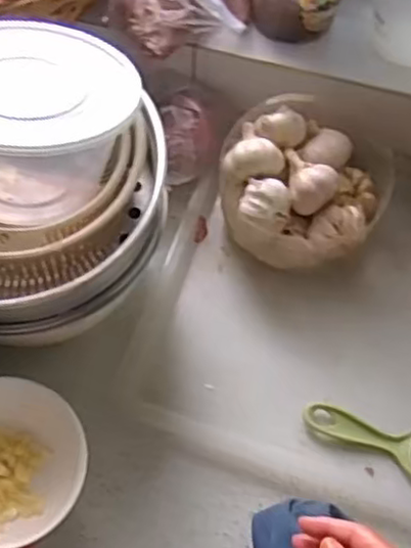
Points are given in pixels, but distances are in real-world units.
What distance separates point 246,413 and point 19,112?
328 mm

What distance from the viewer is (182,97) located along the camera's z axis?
28.21 inches

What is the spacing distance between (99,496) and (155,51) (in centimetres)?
42.7

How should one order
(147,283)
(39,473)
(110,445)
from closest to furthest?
(39,473) → (110,445) → (147,283)

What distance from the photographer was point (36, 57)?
534mm

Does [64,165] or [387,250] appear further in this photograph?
[387,250]

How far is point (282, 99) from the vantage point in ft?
2.27

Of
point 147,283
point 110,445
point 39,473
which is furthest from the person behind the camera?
point 147,283

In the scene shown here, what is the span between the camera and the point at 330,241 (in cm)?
66.6

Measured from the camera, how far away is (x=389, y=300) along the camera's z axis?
70.2cm

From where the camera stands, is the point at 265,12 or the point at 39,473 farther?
the point at 265,12

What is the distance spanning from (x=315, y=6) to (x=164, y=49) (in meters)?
0.15

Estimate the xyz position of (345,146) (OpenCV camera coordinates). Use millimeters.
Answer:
(137, -126, 705)

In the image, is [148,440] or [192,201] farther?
[192,201]

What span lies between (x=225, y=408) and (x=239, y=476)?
6.3 cm

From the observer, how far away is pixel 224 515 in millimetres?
589

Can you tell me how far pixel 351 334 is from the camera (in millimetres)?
679

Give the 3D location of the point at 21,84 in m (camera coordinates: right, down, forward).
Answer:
(-0.138, -0.142, 0.514)

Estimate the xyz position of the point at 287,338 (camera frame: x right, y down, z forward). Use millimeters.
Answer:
(78, 62, 672)

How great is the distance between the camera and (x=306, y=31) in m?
0.72

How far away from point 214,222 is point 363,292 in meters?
0.17

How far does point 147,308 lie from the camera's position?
26.52 inches

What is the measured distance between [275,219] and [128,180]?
0.16 meters
